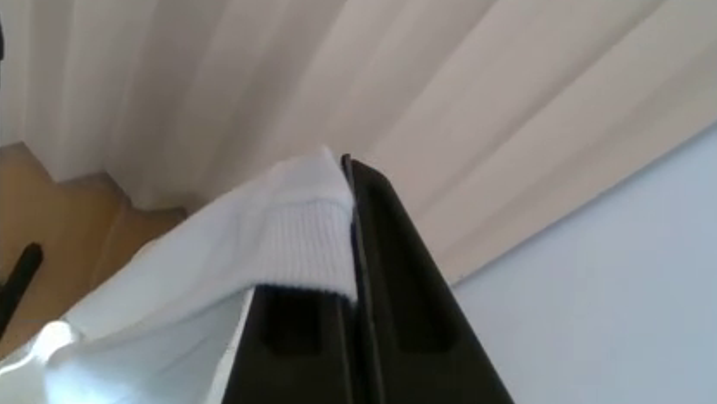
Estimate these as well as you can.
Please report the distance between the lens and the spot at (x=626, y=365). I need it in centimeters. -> about 96.7 cm
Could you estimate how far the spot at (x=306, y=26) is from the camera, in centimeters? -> about 89.6 cm
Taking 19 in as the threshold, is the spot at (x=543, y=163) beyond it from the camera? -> yes
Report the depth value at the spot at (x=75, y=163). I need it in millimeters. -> about 1216 mm
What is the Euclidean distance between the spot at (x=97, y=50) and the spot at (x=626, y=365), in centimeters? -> about 105.3 cm
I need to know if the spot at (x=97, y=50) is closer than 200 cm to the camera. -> yes
